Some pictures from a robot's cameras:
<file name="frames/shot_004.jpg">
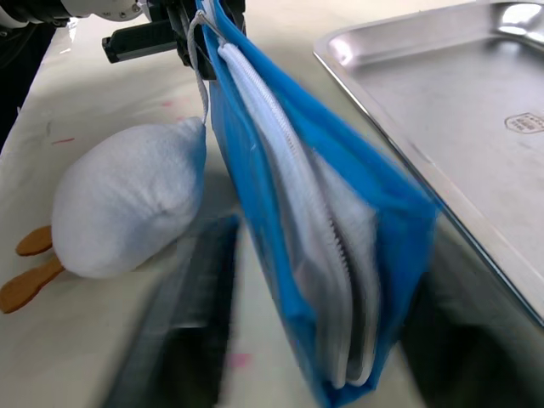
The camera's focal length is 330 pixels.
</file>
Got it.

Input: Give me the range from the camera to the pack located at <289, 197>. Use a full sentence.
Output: The pack located at <289, 197> lies at roughly 0.07 meters from the camera.
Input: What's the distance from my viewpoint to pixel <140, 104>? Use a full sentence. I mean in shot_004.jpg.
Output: The range from the camera to pixel <140, 104> is 0.28 meters.
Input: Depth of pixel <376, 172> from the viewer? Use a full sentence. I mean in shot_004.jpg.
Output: The z-distance from the camera to pixel <376, 172> is 0.07 meters.
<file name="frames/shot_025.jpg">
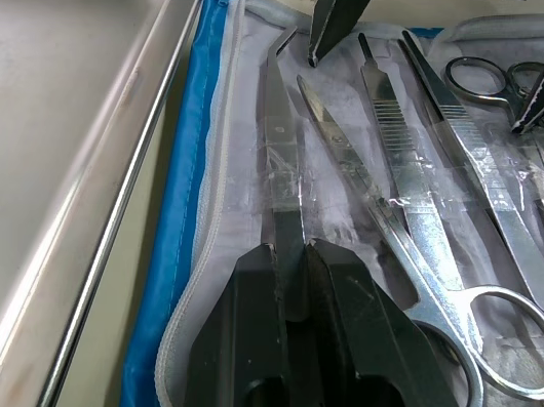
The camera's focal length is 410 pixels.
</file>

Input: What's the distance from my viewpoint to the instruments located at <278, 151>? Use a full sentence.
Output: The distance from the camera to the instruments located at <278, 151> is 0.13 meters.
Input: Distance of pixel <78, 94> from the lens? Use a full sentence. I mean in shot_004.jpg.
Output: The camera is separated from pixel <78, 94> by 0.31 meters.
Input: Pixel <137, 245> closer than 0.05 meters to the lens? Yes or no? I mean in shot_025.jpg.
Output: No.
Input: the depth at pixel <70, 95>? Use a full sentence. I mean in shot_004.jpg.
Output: In camera coordinates, pixel <70, 95> has a depth of 0.31 meters.
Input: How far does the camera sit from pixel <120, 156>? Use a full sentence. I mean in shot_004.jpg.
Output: Pixel <120, 156> appears at a camera distance of 0.14 meters.
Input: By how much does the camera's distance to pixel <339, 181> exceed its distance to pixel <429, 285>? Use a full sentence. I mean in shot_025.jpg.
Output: Compared with pixel <429, 285>, pixel <339, 181> is farther from the lens by 0.02 meters.
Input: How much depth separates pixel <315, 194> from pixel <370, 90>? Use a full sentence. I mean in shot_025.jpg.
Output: The depth gap between pixel <315, 194> and the farther pixel <370, 90> is 0.03 meters.
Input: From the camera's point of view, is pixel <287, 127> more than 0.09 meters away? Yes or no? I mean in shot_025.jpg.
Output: Yes.
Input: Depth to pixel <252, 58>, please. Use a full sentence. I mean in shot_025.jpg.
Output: Relative to the camera, pixel <252, 58> sits at a depth of 0.16 meters.
